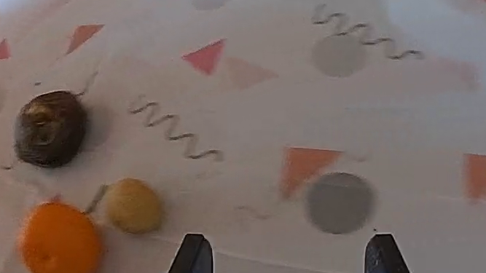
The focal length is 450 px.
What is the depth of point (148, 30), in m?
0.285
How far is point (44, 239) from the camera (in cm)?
17.8
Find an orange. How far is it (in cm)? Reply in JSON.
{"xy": [60, 243], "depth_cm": 17.8}
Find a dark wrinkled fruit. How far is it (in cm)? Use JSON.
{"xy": [52, 121], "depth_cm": 22.9}
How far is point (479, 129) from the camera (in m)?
0.208
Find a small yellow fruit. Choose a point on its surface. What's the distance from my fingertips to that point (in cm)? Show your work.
Where the fingertips would meet: at (291, 248), depth ≈ 12.9 cm
Small yellow fruit: at (133, 207), depth ≈ 19.7 cm
Ahead = object depth − fingertip depth = 19.7 − 12.9 = 6.8 cm
Right of the fingertips ≈ -7.3 cm
Down from the fingertips ≈ 0.2 cm
Straight-line distance = √(ahead² + right² + down²) = √(6.8² + (-7.3)² + 0.2²) = 10.0 cm
